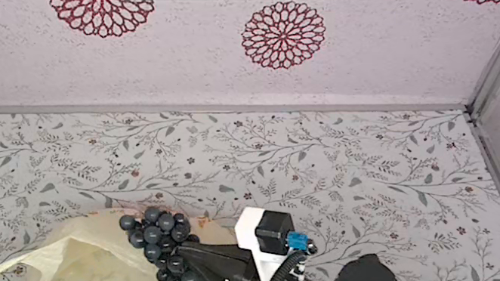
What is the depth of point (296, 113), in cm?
123.7
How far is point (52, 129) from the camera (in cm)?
120.2
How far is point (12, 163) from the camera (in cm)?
114.4
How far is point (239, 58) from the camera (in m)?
1.20
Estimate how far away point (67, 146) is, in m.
1.17
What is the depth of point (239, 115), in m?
1.23
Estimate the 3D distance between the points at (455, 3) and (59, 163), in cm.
83.9
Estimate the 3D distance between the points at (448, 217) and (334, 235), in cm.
22.5
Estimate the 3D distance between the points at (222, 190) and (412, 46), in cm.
50.3
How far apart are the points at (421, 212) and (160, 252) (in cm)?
66.6
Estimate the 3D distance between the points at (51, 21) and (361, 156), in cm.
67.9
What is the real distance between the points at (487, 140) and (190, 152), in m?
0.67
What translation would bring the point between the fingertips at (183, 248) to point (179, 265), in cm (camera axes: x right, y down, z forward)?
-0.4, 1.6, -1.5
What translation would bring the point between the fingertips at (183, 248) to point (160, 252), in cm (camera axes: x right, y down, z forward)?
-2.4, 0.3, -1.5
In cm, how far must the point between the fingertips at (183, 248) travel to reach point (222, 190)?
50.3
